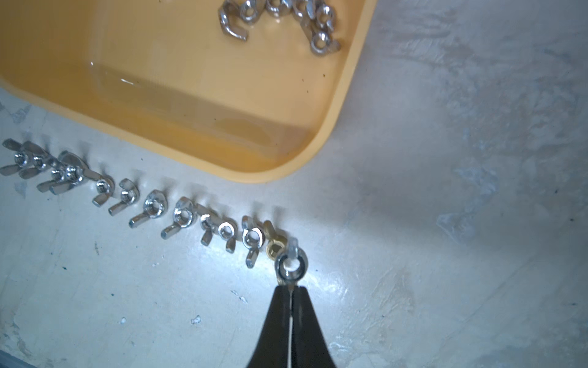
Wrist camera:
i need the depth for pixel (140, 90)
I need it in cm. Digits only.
19.0
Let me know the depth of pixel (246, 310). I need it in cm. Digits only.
19.2
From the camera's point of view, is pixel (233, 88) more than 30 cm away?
No.
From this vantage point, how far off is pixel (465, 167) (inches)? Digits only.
6.3
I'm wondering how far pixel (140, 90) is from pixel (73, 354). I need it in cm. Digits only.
26.6
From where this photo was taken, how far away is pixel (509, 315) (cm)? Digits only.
16.1
